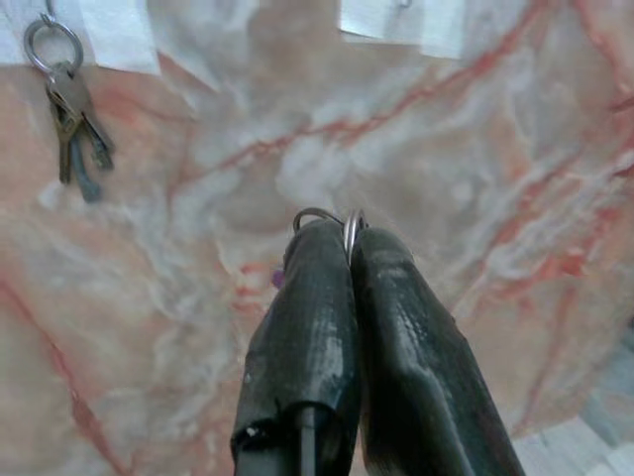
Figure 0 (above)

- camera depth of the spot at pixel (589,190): 0.443 metres
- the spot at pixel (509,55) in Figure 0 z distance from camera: 0.323 metres
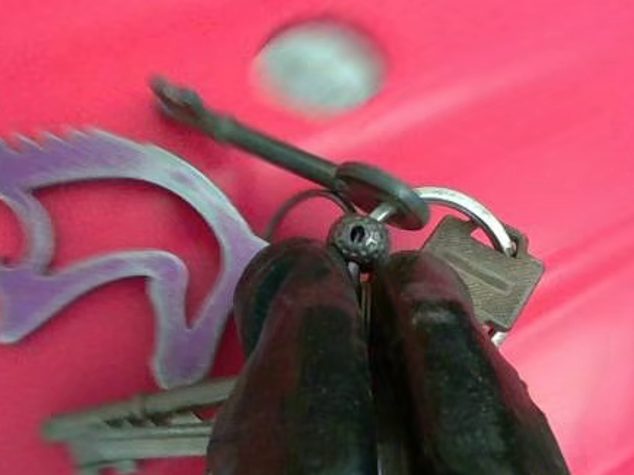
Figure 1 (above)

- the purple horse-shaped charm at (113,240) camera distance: 0.113 metres
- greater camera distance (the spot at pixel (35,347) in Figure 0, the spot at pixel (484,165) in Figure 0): the spot at pixel (484,165) in Figure 0
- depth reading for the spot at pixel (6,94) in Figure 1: 0.112 metres
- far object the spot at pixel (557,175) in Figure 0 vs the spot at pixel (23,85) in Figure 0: the spot at pixel (557,175) in Figure 0
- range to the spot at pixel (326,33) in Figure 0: 0.267 metres
